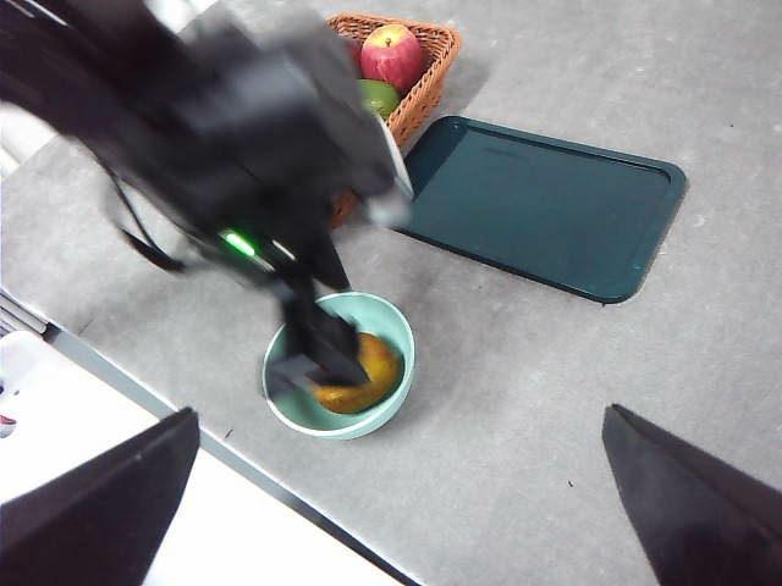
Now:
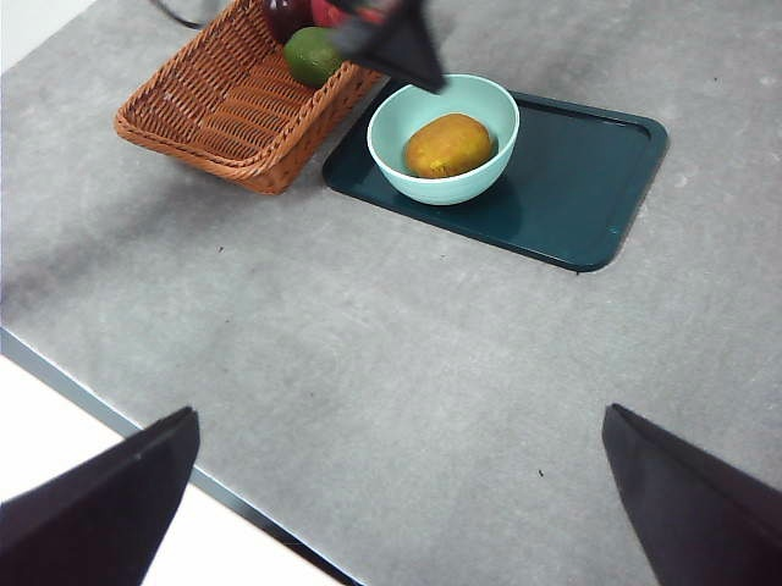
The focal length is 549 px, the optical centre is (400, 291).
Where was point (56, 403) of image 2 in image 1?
[140, 414]
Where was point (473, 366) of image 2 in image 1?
[509, 388]
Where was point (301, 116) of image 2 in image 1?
hidden
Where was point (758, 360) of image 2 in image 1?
[767, 386]
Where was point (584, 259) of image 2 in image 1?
[609, 292]
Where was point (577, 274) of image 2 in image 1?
[603, 305]
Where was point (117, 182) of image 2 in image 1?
hidden
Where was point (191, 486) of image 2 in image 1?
[261, 489]
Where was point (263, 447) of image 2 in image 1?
[323, 456]
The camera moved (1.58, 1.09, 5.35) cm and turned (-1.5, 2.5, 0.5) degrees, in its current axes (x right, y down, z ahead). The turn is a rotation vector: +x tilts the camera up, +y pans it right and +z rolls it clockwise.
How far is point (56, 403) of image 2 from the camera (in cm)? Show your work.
In image 1: (140, 414)
Lens distortion: small
With the camera's turn undone = (140, 414) rotated by (1.5, -2.5, -0.5) degrees = (113, 404)
Shift in x = 113 − 56 = 57 px
Pixels from centre = 113 − 400 = -287 px
Depth = (focal length × move right − pixels from centre × move ahead) ÷ shift = (549 × 1.58 − (-287) × 5.35) ÷ 57 = (867.42 − (-1535.45)) ÷ 57 = 2402.87 ÷ 57 = 42.2 cm
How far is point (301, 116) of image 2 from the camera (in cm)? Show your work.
In image 1: hidden, so can't triangulate
Depth ≈ 46.8 cm
